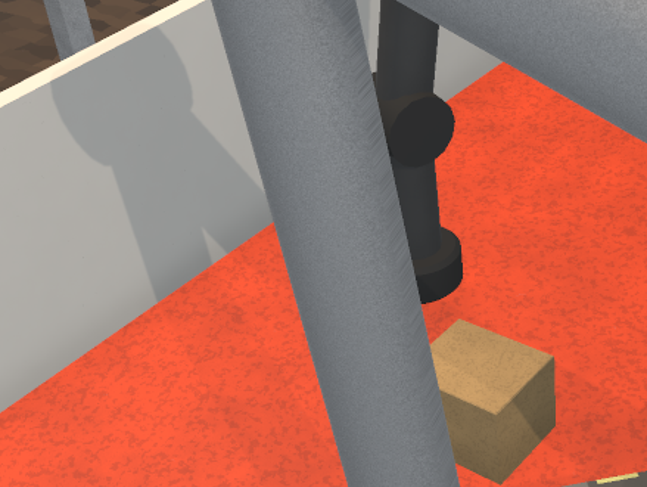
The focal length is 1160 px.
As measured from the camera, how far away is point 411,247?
898mm

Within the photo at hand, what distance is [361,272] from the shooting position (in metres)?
0.418

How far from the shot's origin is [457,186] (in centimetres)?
105.1

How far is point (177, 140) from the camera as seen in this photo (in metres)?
0.926

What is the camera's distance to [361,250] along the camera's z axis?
0.414 meters
